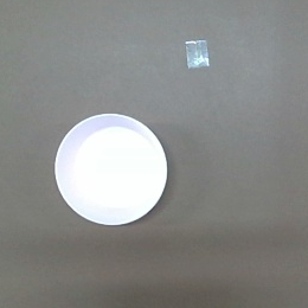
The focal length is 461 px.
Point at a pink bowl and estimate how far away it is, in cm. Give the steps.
Location: (113, 169)
Edge pixels: (54, 169), (167, 169)
Size in pixels = 167 − 54 = 113 px
Physical size ≈ 12.4 cm
Depth = focal length × physical size / size in pixels = 461 × 12.4 / 113 = 50.6 cm
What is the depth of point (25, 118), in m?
0.525
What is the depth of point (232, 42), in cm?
52.3
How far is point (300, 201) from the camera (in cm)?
54.3
